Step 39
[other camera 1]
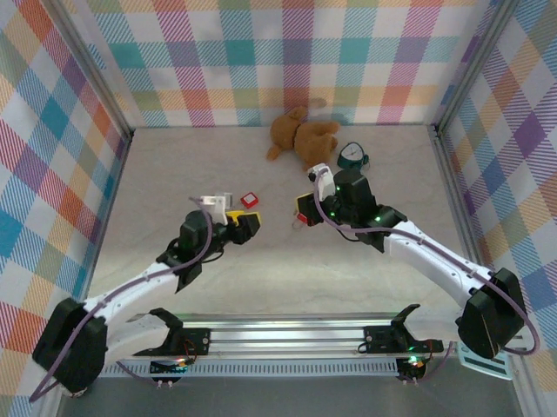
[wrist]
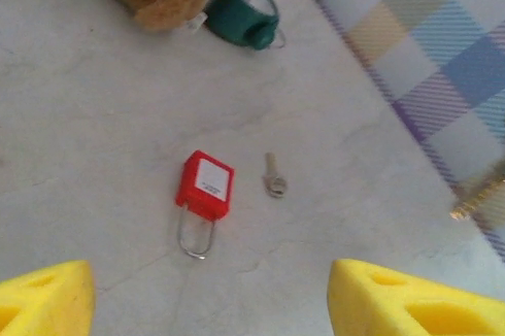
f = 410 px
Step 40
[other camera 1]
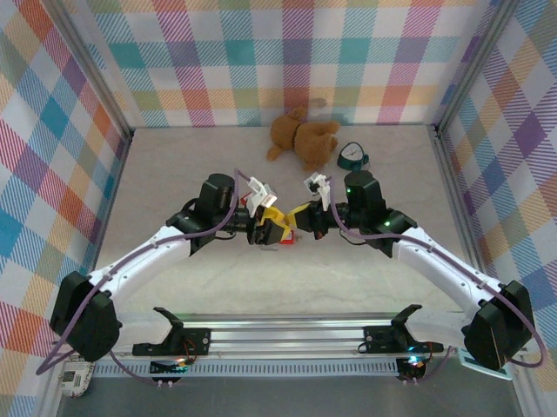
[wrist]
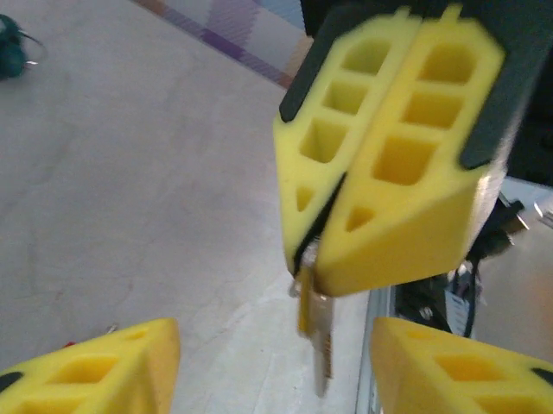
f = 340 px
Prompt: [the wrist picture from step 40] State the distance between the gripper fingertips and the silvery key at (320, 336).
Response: Approximately 0.015m.

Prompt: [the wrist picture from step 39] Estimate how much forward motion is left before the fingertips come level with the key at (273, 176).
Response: Approximately 0.265m.

